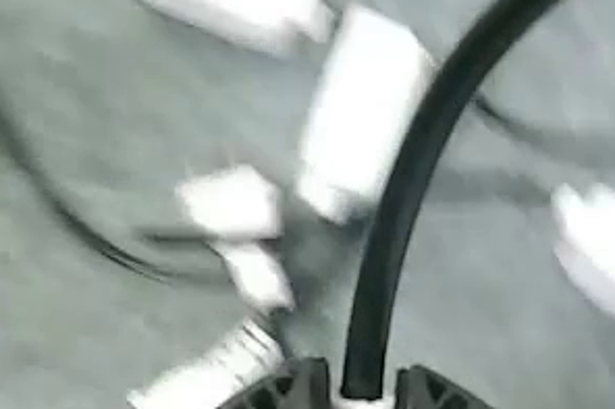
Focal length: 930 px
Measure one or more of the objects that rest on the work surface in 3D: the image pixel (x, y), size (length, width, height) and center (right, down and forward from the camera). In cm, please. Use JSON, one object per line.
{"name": "white plastic adapter", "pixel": [235, 202], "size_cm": [2.9, 2.5, 1.7], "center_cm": [-2.0, 0.0, 27.1]}
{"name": "white plastic adapter", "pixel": [375, 75], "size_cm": [5.7, 2.9, 2.9], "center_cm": [1.4, -2.2, 27.5]}

